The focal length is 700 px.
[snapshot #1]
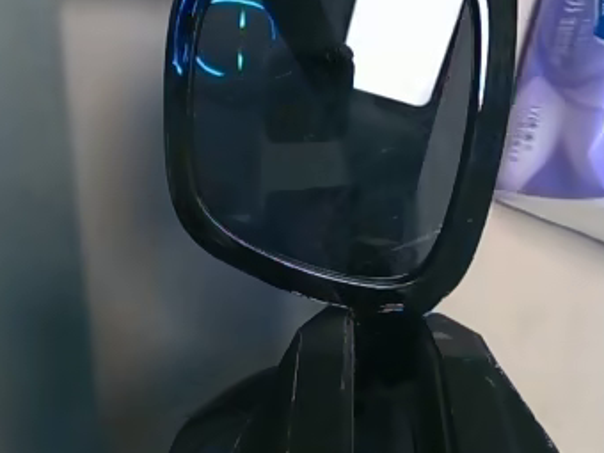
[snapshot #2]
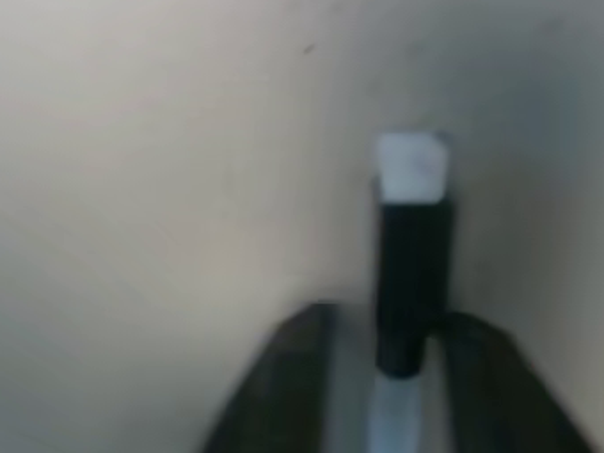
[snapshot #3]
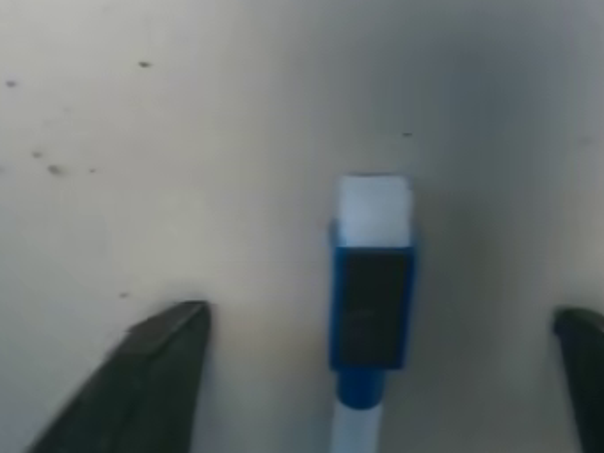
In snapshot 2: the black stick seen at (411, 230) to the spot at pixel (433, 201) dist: 6 mm
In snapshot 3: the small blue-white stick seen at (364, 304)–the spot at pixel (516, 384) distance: 38 mm
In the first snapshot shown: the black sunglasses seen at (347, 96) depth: 110 mm
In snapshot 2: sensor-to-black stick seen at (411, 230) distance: 115 mm
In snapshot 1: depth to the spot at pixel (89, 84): 149 mm
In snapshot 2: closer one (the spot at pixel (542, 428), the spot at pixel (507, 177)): The spot at pixel (542, 428)
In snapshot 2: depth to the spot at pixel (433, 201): 113 mm
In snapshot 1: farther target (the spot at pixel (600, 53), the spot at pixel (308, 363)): The spot at pixel (600, 53)
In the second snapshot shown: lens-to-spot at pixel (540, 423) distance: 90 mm
